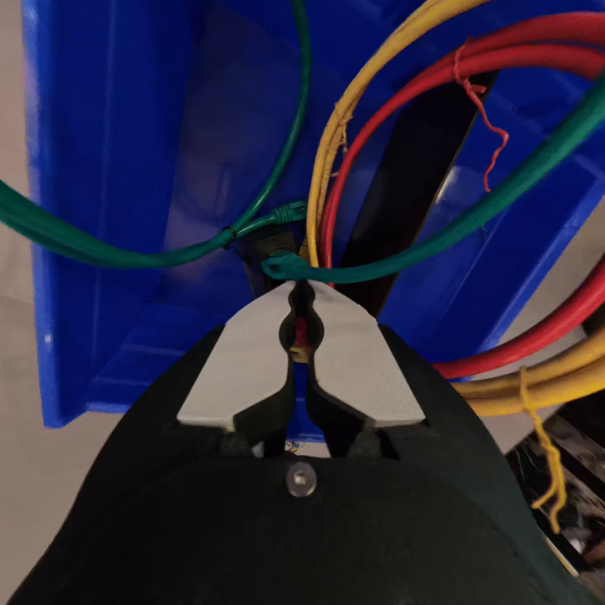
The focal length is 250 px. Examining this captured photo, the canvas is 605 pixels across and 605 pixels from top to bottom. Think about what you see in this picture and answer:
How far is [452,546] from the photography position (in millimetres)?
41

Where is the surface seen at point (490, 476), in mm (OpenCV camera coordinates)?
(39, 36, 53)

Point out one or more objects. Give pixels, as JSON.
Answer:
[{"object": "red plug", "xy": [299, 330]}]

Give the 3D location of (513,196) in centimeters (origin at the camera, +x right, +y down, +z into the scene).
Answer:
(5.2, -2.6, 6.2)

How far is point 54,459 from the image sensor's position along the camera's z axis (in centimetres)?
30.1

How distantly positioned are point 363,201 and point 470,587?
0.198 metres

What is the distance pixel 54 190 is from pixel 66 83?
0.096ft

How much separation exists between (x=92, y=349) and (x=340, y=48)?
19.9 cm

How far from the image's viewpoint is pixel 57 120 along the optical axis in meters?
0.071

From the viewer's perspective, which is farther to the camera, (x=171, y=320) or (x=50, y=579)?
(x=171, y=320)

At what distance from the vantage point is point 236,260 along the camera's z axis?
0.193m

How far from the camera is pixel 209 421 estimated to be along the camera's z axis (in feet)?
0.206

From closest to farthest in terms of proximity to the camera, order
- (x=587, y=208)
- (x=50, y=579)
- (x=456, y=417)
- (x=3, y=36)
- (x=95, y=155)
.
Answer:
(x=50, y=579) → (x=456, y=417) → (x=95, y=155) → (x=3, y=36) → (x=587, y=208)

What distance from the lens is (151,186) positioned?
13.6cm

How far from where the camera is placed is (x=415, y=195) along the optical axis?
14.0cm

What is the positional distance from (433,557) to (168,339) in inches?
6.83

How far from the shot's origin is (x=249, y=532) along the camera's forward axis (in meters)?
0.042

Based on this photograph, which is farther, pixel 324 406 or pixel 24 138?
pixel 24 138
